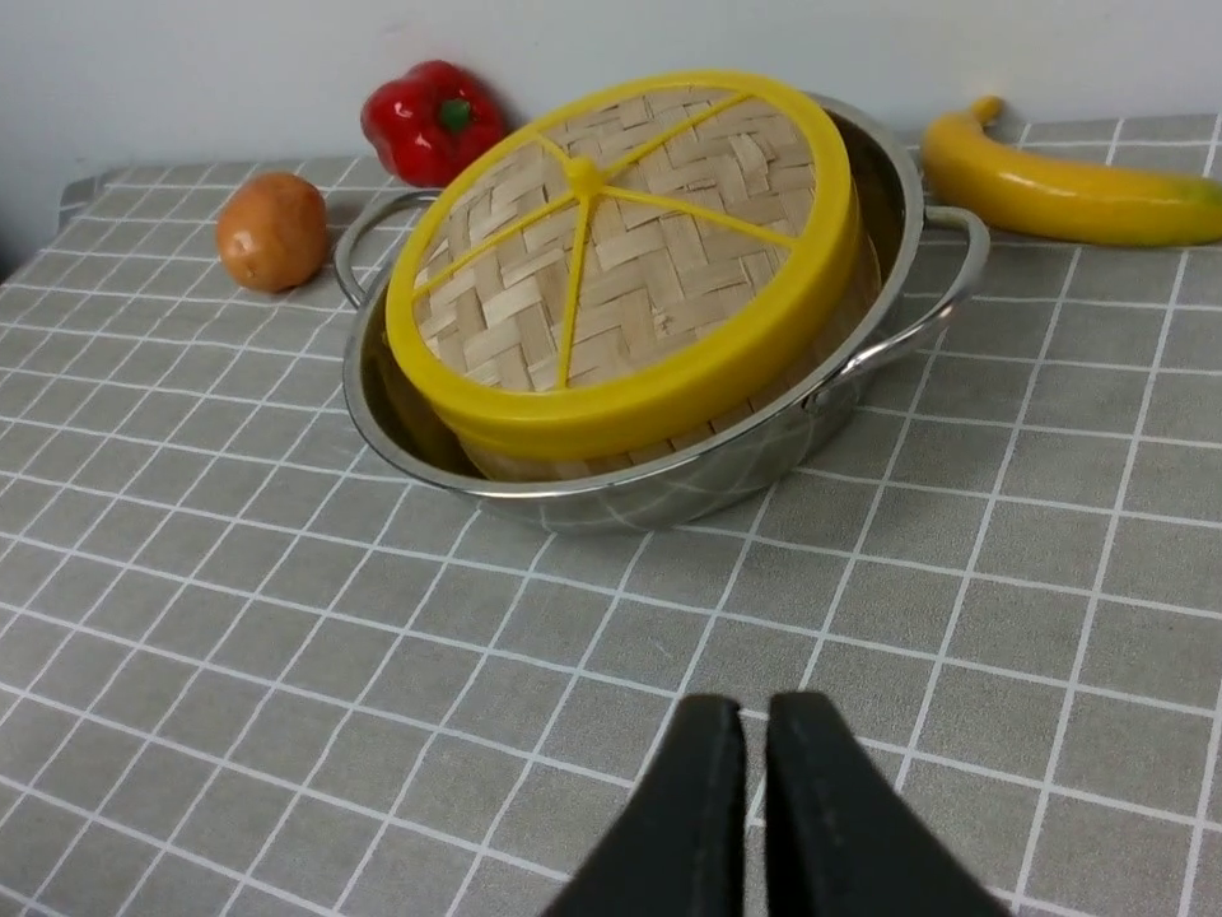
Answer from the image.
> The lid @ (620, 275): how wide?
8.7 inches
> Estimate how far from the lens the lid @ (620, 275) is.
19.8 inches
